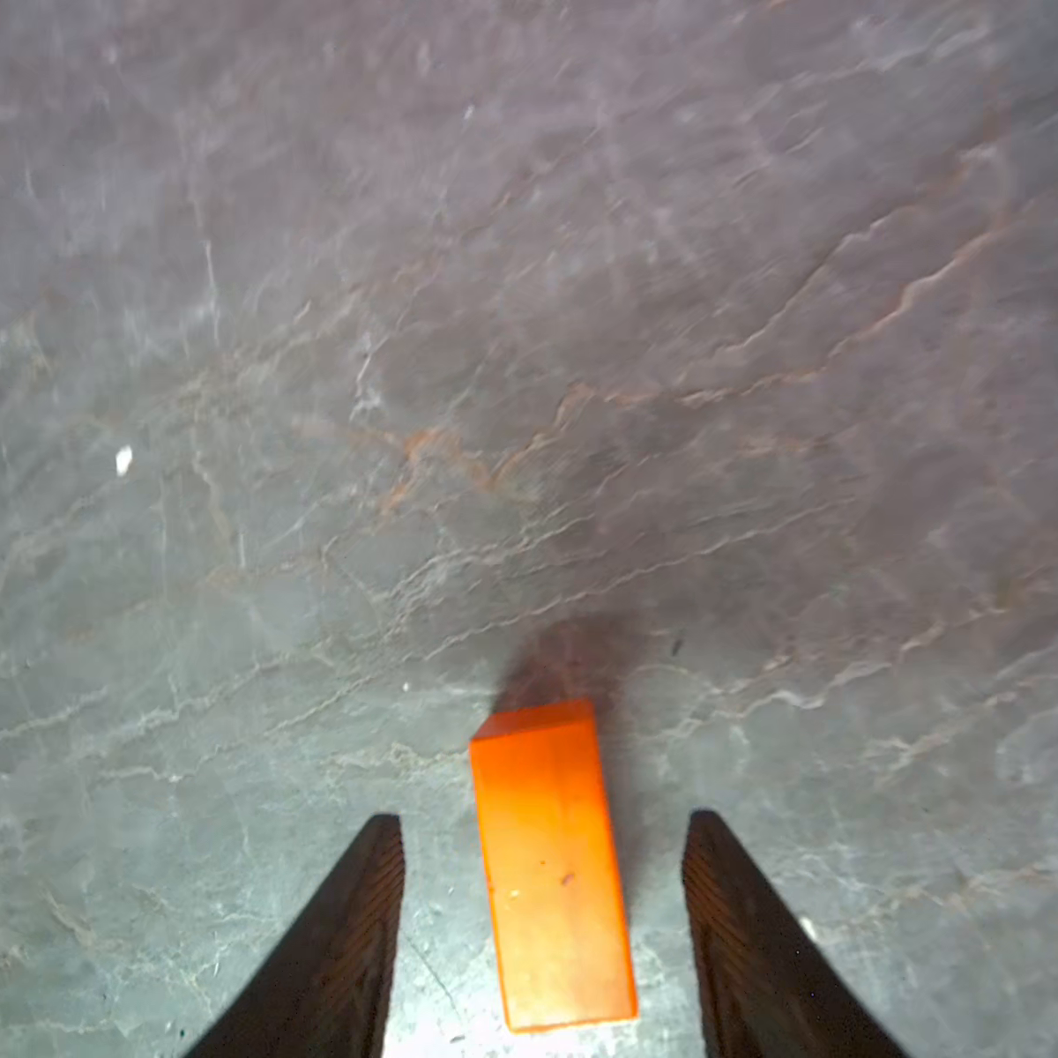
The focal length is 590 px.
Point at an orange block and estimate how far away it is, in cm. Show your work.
Position in the image: (542, 813)
Endpoints: (487, 875), (615, 858)
Size in pixels = √((615 - 487)² + (875 - 858)²) = 129 px
Actual size ≈ 3.0 cm
Distance = focal length × actual size / size in pixels = 590 × 3.0 / 129 = 13.7 cm
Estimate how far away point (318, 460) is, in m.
0.18
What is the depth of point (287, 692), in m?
0.17
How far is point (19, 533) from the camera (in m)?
0.19
